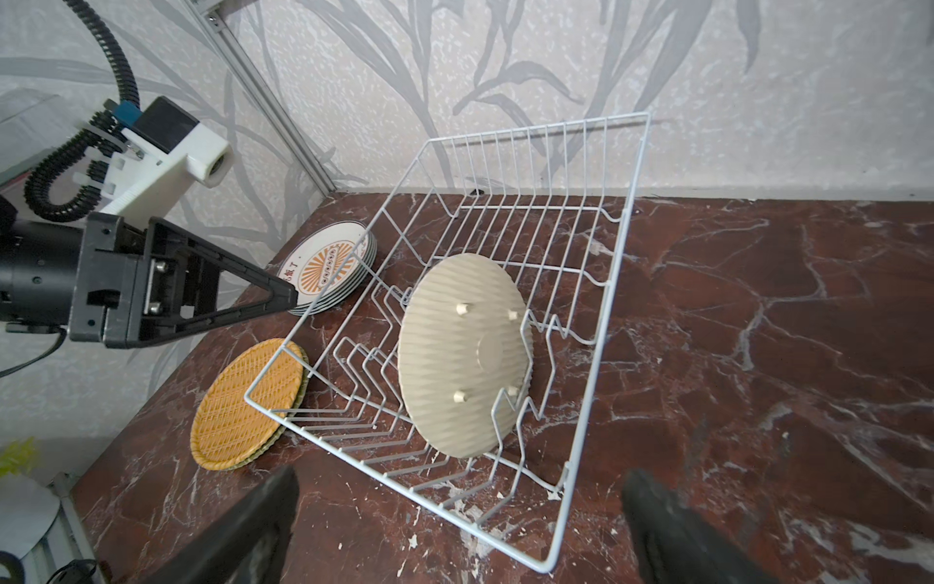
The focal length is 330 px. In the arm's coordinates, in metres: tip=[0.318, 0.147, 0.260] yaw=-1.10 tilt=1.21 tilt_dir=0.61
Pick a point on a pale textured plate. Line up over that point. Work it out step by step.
Pale textured plate: pixel (462, 347)
Spot straight below the gripper: (560, 563)
Error right in the picture ≈ -0.046 m
Error up in the picture ≈ 0.136 m
Picture right, in the arm's axes = (cos(yaw), sin(yaw)) = (cos(-1.10), sin(-1.10)) = (0.454, -0.891)
Picture up, in the arm's axes = (-sin(yaw), cos(yaw)) = (0.891, 0.454)
Move = error right × picture right + error up × picture up = -0.046 × (0.454, -0.891) + 0.136 × (0.891, 0.454) = (0.100, 0.103) m
Goal = tip + move = (0.318, 0.147) + (0.100, 0.103) = (0.418, 0.250) m
Length of the move = √(0.100² + 0.103²) = 0.144 m
Lined up already (within 0.02 m)? 0.144 ≥ 0.02, so no
